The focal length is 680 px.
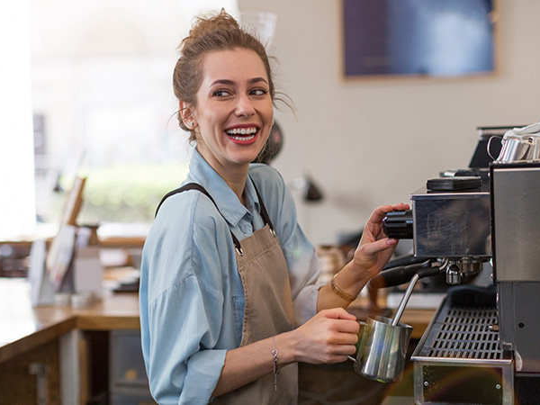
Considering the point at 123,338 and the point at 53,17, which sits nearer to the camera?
the point at 123,338

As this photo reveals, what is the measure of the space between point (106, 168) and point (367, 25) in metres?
2.81

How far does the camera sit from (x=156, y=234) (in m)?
1.23

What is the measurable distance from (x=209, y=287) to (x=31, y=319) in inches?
44.9

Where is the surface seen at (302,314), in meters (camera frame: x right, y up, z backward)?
(0.07, -0.25, -1.50)

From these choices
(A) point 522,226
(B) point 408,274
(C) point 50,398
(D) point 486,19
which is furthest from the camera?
(D) point 486,19

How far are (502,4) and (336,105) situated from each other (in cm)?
108

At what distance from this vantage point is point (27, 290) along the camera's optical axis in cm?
276

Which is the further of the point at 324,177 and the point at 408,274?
the point at 324,177

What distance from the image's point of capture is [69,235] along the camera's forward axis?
2.33 m

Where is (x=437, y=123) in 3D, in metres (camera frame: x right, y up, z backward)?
(0.98, 0.46, -4.01)

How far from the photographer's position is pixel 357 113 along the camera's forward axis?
4113mm

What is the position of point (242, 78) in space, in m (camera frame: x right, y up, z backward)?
(-0.05, 0.23, -1.28)

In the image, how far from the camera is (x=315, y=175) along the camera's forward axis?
420cm

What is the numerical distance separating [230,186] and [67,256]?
3.80 ft

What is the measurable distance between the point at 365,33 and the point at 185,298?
3.24 metres

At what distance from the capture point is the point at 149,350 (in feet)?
4.31

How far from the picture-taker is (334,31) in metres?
4.15

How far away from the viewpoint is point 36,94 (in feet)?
19.5

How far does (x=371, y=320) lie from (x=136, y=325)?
122cm

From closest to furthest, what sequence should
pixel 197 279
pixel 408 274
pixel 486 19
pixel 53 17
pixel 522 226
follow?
pixel 522 226
pixel 197 279
pixel 408 274
pixel 486 19
pixel 53 17

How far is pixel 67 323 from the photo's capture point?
2115 mm

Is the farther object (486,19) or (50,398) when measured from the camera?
(486,19)
